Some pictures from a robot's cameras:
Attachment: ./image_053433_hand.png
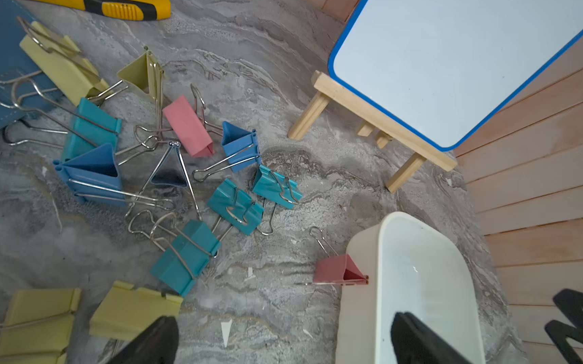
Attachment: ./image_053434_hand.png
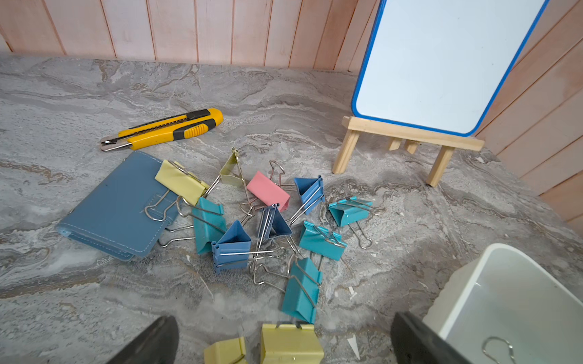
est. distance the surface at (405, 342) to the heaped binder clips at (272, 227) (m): 0.157
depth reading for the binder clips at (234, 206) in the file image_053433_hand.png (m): 0.207
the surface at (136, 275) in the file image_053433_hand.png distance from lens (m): 0.170
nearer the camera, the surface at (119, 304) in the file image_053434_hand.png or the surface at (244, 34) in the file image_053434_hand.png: surface at (119, 304) in the file image_053434_hand.png
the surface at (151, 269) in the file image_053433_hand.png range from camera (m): 0.171
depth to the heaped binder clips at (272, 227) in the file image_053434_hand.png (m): 0.227
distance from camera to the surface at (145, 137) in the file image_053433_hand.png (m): 0.209
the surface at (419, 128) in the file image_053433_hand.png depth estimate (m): 0.287
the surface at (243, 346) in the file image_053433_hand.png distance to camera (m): 0.189
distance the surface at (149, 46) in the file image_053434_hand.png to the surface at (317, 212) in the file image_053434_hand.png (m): 0.415
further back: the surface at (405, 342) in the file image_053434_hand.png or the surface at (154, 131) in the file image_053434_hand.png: surface at (154, 131) in the file image_053434_hand.png
